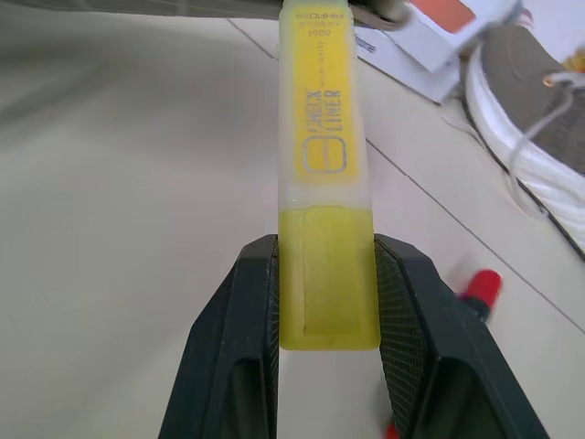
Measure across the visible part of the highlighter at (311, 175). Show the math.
Physical size ≈ 2.4 cm
Endpoints: (280, 176), (367, 174)
Size in pixels = √((367 - 280)² + (176 - 174)²) = 87 px
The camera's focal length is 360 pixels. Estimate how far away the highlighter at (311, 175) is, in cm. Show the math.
Depth = focal length × physical size / size in pixels = 360 × 2.4 / 87 = 9.9 cm
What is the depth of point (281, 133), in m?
0.105
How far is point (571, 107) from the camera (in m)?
0.272
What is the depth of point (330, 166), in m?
0.098
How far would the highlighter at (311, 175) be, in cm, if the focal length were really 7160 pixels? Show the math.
Depth = focal length × physical size / size in pixels = 7160 × 2.4 / 87 = 197.5 cm
